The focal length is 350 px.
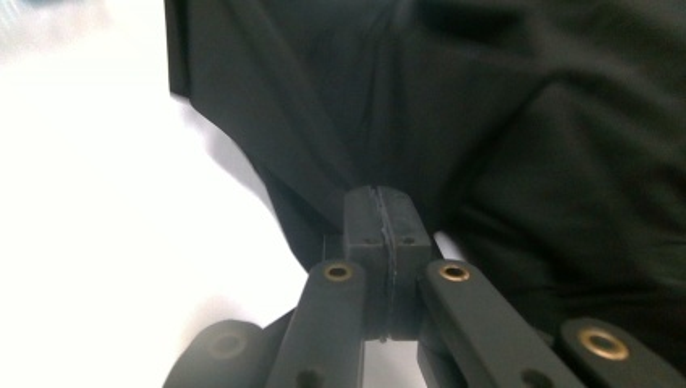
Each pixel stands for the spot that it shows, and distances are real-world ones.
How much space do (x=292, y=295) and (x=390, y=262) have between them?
50 millimetres

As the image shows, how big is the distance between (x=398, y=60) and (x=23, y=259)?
0.569 ft

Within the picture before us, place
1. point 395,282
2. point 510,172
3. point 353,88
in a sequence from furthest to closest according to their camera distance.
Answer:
1. point 353,88
2. point 510,172
3. point 395,282

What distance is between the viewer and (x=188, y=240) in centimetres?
13.7

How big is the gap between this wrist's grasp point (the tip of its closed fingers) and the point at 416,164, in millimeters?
28

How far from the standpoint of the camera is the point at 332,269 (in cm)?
7.0

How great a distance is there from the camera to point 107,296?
0.128 metres

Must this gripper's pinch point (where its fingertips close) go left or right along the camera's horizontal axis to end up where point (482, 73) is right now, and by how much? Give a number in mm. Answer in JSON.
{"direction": "right", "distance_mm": 48}

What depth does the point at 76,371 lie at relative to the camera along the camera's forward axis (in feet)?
0.380

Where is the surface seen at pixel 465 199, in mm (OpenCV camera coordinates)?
(42, 2, 119)

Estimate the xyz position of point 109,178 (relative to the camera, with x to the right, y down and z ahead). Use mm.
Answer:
(-104, -7, 155)

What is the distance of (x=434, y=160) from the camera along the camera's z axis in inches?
4.81

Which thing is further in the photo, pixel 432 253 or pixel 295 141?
pixel 295 141

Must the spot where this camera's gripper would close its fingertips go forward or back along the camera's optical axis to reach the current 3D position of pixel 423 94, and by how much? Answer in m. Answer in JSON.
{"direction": "forward", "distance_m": 0.026}

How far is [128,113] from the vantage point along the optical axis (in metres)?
0.175

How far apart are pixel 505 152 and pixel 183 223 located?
4.89 inches

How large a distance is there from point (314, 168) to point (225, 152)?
5.5 centimetres

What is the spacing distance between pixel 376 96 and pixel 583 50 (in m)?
0.100

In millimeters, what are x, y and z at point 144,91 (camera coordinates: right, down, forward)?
(-102, -54, 182)

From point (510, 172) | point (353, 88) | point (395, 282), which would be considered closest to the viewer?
point (395, 282)

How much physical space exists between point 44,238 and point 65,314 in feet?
0.123

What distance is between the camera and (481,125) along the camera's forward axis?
4.95 inches

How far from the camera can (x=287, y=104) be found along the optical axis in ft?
0.442

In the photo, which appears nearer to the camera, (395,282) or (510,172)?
(395,282)

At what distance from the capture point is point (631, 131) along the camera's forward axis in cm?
12.1

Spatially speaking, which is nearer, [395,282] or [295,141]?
[395,282]

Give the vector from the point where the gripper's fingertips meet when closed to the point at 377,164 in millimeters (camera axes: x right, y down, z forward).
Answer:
(4, -19, 14)
